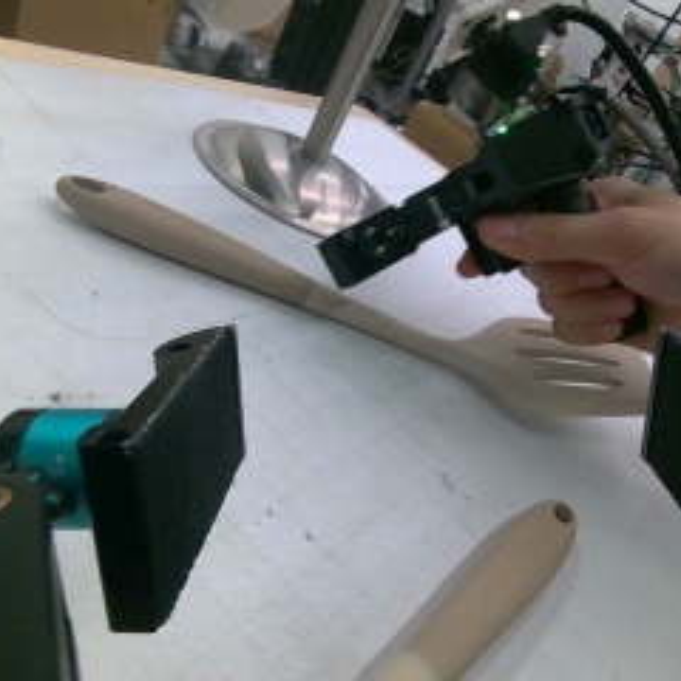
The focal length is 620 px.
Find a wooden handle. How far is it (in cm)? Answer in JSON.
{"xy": [129, 217], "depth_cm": 26.2}
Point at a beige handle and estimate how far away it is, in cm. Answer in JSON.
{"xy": [520, 551], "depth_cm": 21.5}
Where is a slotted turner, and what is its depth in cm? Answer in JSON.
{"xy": [546, 375], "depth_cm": 32.9}
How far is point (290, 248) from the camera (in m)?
0.341
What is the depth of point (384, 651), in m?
0.179
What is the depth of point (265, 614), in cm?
16.9
